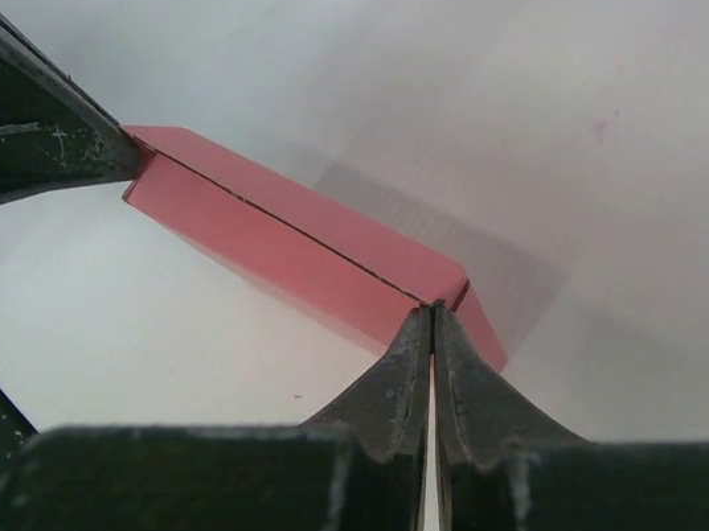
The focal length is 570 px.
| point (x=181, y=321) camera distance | 28 centimeters |
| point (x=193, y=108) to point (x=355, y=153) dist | 11 centimeters |
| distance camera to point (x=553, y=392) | 21 centimeters |
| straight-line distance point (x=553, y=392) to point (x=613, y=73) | 16 centimeters |
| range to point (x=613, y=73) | 26 centimeters |
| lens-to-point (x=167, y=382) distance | 27 centimeters |
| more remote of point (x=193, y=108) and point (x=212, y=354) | point (x=193, y=108) |
